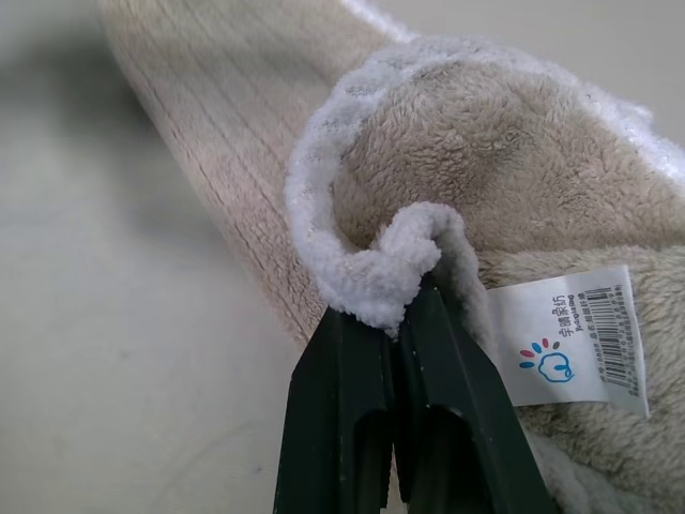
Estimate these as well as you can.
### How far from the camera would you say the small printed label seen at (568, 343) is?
8.7 cm.

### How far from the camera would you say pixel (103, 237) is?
15.7 cm.

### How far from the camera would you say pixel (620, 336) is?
8.4 cm.

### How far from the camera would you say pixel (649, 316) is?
8.9 cm.

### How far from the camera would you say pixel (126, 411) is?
12.7 cm.

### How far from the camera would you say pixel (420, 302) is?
6.8 cm.

